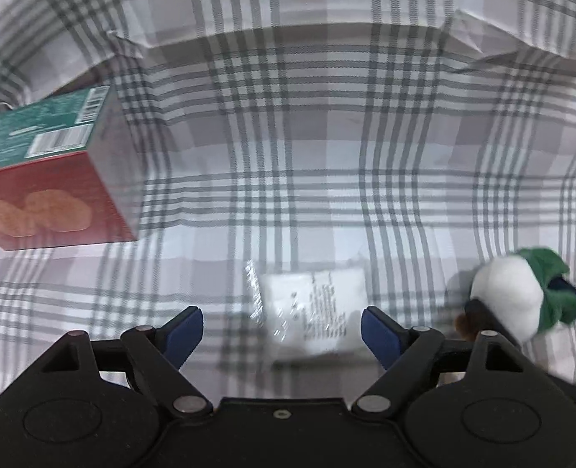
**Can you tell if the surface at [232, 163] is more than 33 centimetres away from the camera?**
no

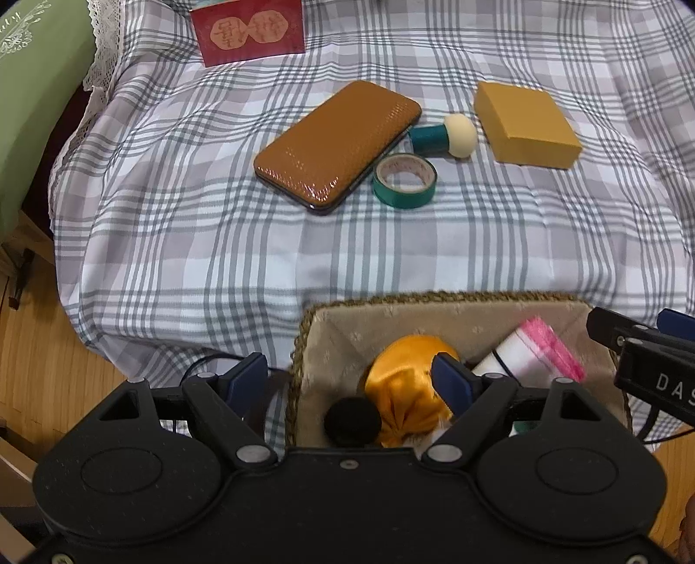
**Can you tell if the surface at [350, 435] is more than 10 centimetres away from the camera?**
yes

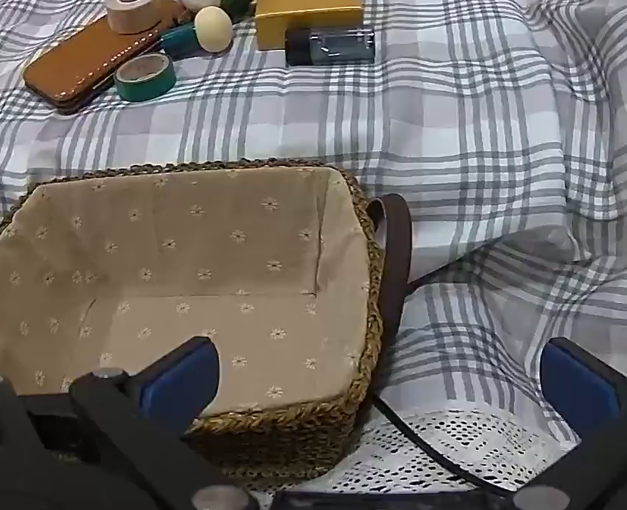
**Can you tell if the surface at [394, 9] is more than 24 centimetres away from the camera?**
yes

